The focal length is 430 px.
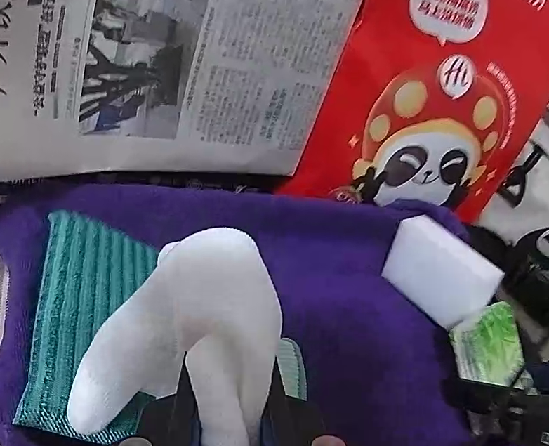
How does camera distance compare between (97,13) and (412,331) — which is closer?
(97,13)

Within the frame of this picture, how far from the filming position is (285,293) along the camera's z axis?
0.899ft

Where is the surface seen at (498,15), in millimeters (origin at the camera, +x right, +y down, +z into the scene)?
(176, -160, 273)

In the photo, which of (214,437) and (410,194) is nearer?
(214,437)

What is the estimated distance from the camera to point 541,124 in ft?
1.21

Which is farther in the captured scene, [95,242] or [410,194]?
[410,194]

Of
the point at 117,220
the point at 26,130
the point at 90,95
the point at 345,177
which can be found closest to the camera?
the point at 26,130

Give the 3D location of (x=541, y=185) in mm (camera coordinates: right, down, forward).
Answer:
(271, -42, 376)

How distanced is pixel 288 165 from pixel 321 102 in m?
0.05

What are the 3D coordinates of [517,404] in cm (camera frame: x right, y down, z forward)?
(12.7, 8.8, 18.1)

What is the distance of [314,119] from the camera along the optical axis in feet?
0.95

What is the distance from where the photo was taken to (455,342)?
0.865 ft

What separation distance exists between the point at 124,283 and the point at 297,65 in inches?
6.53

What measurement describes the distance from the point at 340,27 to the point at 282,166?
10.5 centimetres

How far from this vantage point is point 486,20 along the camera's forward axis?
27.3 cm

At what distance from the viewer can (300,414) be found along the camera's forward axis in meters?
0.09

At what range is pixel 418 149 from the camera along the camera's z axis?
1.072 ft

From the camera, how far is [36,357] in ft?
0.46

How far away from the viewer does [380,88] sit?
288 mm

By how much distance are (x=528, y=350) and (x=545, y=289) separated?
145 millimetres

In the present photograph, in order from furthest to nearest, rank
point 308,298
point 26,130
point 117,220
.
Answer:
point 308,298 > point 117,220 > point 26,130

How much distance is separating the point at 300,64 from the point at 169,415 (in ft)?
0.74

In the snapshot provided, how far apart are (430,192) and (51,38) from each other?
31.3 centimetres
